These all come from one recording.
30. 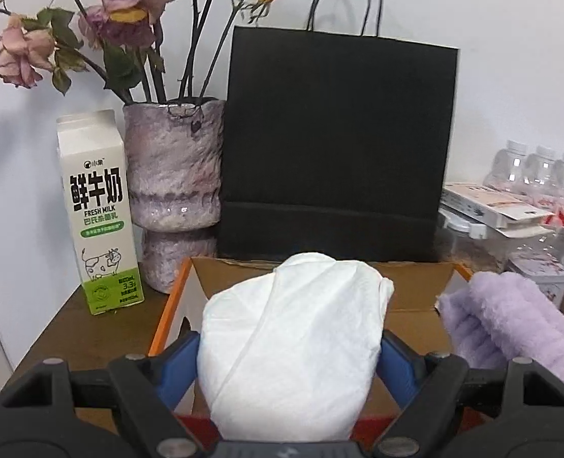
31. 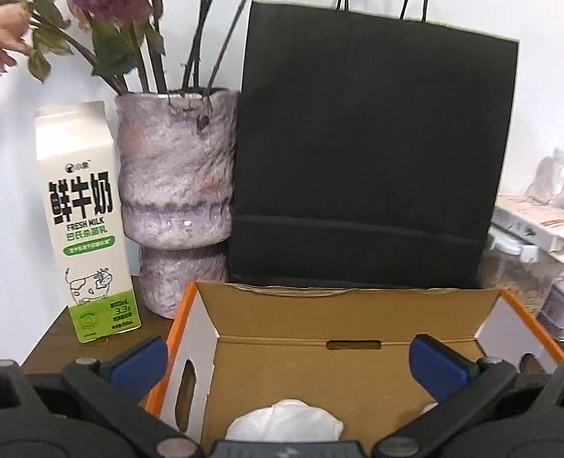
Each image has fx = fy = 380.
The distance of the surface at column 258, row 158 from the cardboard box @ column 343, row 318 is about 17.2 cm.
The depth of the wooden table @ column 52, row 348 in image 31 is 33.1 cm.
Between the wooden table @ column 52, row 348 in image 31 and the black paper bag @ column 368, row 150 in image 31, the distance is 37.1 cm.
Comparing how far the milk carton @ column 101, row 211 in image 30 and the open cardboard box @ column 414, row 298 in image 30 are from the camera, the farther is the open cardboard box.
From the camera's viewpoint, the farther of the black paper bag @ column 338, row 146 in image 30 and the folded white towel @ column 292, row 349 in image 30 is the black paper bag.
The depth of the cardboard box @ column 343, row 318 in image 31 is 36.2 cm.
